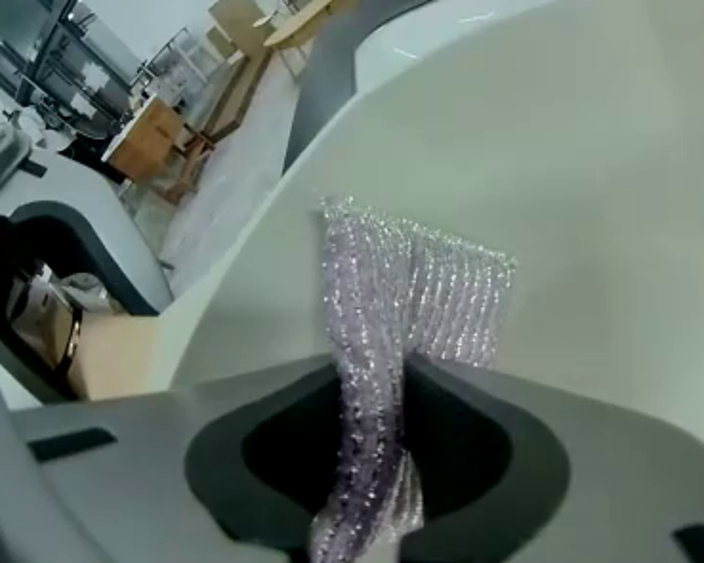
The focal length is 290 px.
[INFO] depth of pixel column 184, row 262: 2021 millimeters.
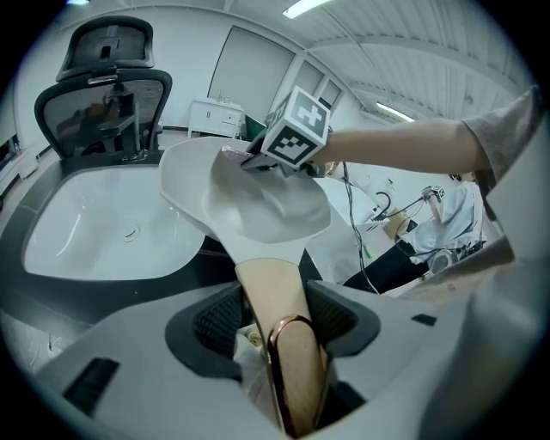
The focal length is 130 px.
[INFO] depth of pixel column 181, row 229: 188 millimeters.
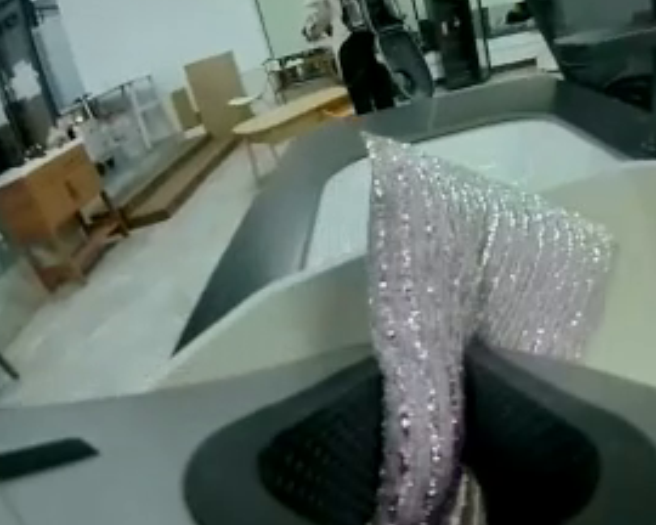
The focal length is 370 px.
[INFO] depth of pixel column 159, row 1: 3306 millimeters.
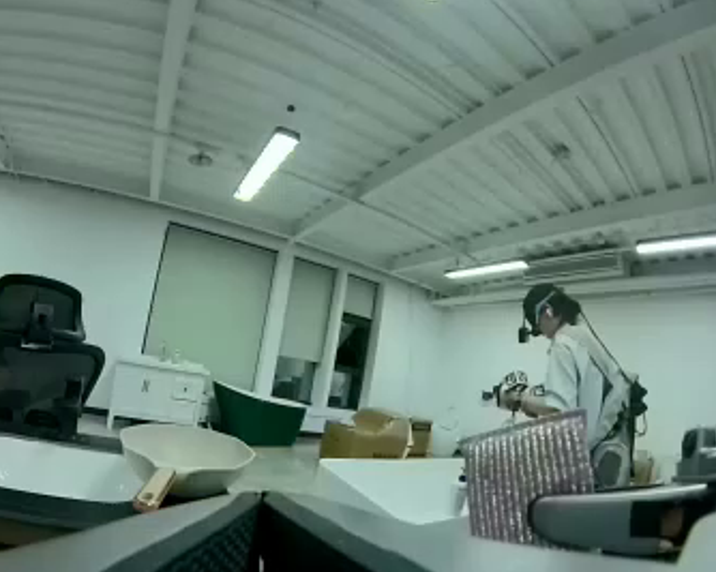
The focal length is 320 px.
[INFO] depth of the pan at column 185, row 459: 632 millimeters.
